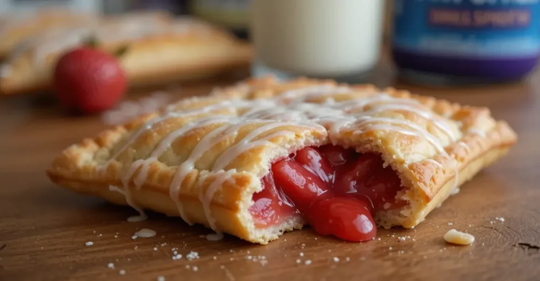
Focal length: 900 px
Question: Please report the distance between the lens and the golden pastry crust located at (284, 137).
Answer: 0.235 meters.

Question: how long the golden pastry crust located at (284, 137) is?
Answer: 0.128 meters.

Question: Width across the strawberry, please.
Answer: 0.028 meters.

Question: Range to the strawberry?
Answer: 0.343 meters.

